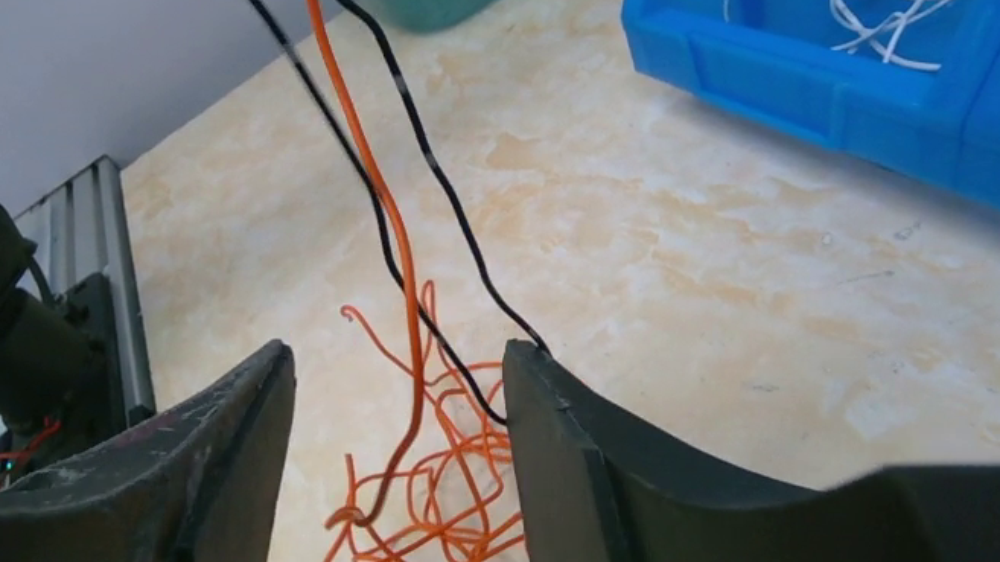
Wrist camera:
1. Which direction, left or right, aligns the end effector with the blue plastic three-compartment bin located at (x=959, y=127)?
right
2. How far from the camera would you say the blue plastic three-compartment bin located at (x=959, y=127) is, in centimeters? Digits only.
19.6
